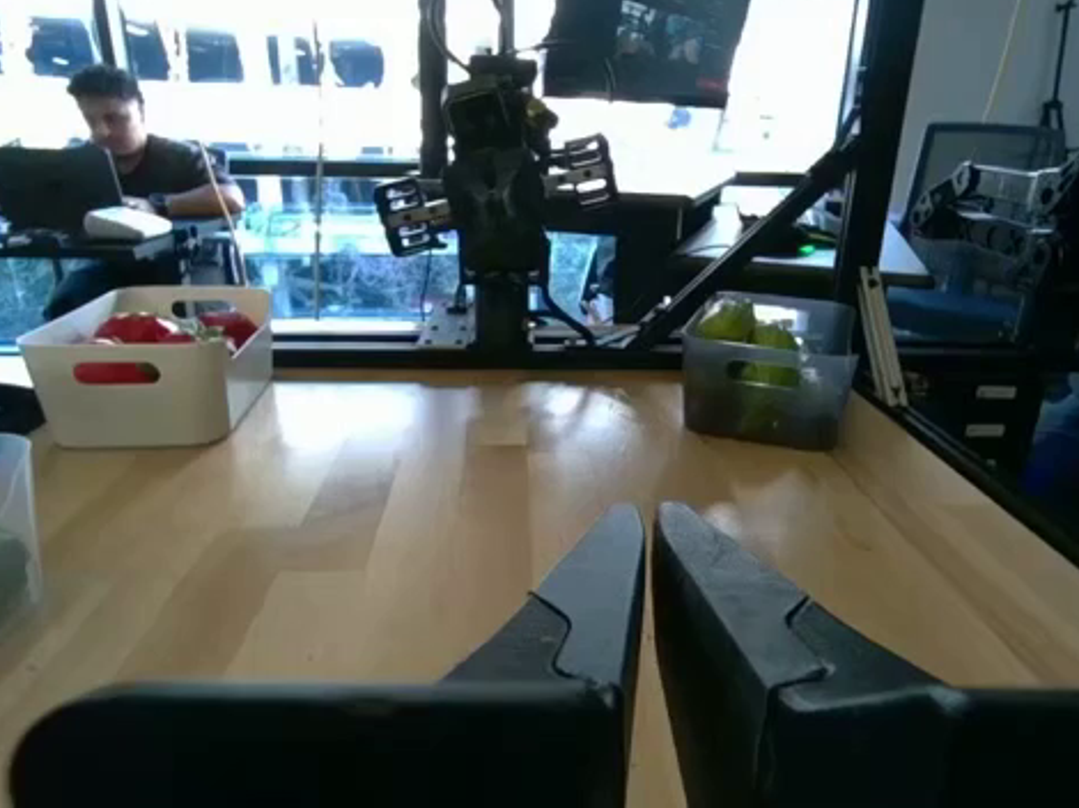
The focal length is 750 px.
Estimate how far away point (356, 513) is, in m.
0.48
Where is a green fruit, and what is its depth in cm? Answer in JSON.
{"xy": [726, 324], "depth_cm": 65.8}
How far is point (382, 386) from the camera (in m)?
0.71
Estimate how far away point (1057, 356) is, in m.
0.83
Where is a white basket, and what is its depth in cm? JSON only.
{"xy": [180, 409], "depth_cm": 55.6}
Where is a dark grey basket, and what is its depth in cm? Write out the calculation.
Position in the image: (788, 416)
Edge pixels: (684, 361), (851, 379)
Size in the image = √((851 - 684)² + (379 - 361)²) = 168 px
Physical size ≈ 13.0 cm
Distance from the camera = focal length · physical size / size in the image = 750 · 13.0 / 168 = 58.0 cm
